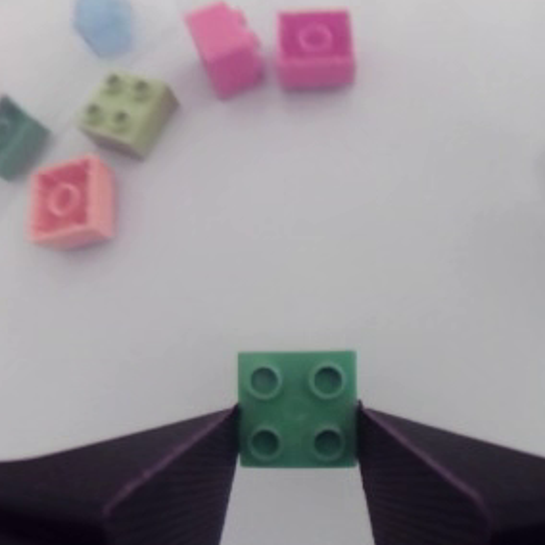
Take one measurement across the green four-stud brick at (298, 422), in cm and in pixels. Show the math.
Actual size: about 2.9 cm
Edges: (298, 352), (298, 467)
Size in the image = 467 - 352 = 115 px
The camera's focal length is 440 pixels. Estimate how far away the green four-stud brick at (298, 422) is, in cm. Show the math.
Depth = focal length * actual size / size in the image = 440 * 2.9 / 115 = 11.1 cm
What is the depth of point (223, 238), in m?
0.168
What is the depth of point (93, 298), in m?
0.169
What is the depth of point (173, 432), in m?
0.078
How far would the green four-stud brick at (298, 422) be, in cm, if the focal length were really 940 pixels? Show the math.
Depth = focal length * actual size / size in the image = 940 * 2.9 / 115 = 23.7 cm
